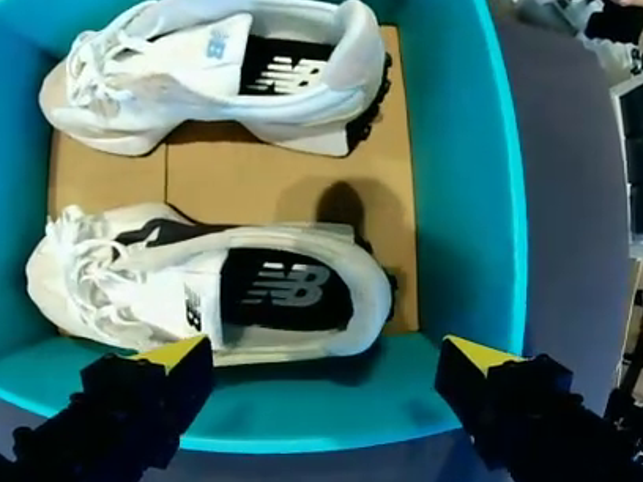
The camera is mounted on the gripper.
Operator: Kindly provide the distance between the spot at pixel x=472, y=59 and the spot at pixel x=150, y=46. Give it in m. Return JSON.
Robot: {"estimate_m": 0.209}
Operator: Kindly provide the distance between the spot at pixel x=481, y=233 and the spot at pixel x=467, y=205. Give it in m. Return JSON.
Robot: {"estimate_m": 0.023}
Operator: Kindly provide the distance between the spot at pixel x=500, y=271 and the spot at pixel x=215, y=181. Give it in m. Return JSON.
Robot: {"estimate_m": 0.218}
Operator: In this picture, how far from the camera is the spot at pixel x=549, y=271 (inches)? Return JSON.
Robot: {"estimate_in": 11.2}
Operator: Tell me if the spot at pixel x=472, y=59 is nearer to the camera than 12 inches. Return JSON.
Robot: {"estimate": true}
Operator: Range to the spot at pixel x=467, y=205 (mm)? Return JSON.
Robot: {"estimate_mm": 180}
